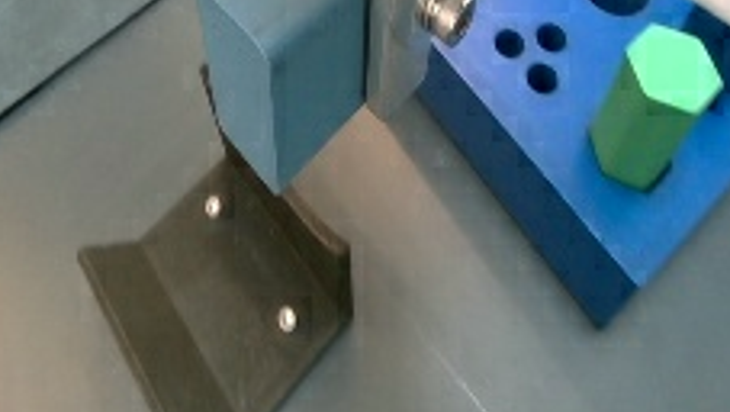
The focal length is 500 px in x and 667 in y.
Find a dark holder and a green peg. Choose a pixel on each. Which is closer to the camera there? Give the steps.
Dark holder: at (223, 313), depth ≈ 29.4 cm
Green peg: at (664, 101), depth ≈ 22.5 cm
Depths: 22.5 < 29.4
Closer: green peg
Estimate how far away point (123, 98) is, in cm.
37.8
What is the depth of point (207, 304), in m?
0.298
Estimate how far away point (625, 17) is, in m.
0.313
